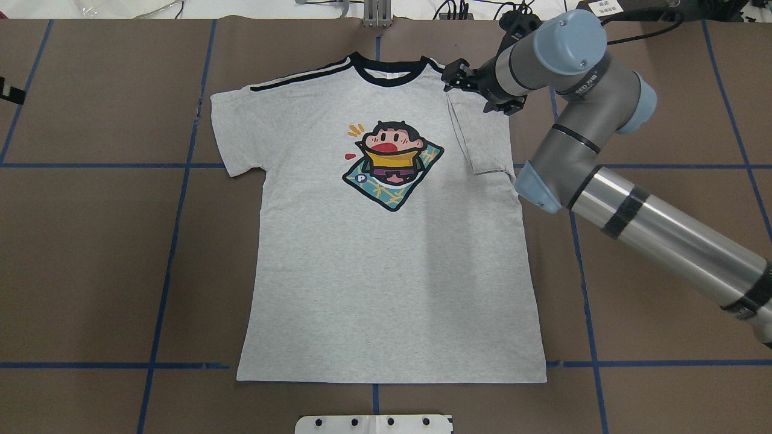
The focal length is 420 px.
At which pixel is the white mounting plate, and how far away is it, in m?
(412, 424), 0.711 m
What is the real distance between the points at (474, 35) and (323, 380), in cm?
84.7
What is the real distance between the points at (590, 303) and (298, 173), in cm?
63.4
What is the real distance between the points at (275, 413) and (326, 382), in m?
0.10
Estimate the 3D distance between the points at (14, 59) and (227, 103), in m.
0.53
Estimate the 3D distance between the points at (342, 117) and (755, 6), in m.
1.23
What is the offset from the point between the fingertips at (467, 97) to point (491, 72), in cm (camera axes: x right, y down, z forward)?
0.7, 0.7, -16.3
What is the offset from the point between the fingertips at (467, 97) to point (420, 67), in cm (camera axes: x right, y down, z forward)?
-8.0, -11.4, 15.6
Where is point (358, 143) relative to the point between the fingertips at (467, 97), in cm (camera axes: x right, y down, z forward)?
-21.8, 7.5, 8.7
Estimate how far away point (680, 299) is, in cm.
80.6
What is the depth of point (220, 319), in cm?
78.7
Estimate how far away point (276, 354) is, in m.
0.76
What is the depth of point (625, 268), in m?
0.82
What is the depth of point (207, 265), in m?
0.82
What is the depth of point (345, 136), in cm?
92.3
